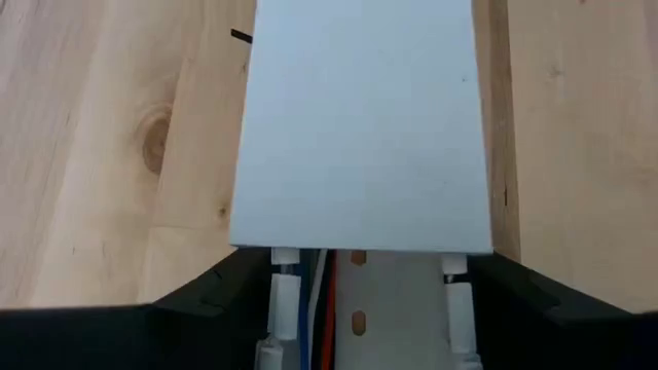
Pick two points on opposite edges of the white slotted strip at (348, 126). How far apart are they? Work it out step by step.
Actual span ≈ 5.4 cm
Edges: (243, 126), (482, 126)
Span in the image = 482 − 243 = 239 px
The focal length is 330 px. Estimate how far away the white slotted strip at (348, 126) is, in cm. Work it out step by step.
Distance = focal length × actual span ÷ span in the image = 330 × 5.4 ÷ 239 = 7.5 cm
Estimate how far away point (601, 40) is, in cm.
10.4
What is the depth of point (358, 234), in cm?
7.1
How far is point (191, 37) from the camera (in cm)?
13.0
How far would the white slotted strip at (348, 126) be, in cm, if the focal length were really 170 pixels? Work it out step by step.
Distance = focal length × actual span ÷ span in the image = 170 × 5.4 ÷ 239 = 3.8 cm
